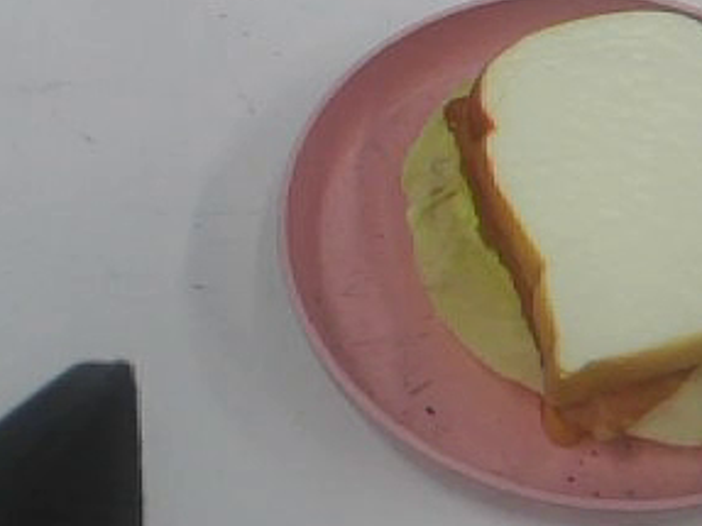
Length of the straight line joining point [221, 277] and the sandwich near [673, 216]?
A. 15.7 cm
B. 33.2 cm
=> A
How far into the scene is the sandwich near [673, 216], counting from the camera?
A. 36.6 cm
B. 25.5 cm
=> A
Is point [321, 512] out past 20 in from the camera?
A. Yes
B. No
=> B
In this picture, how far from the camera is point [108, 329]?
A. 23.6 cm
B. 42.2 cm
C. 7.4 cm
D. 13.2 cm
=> B
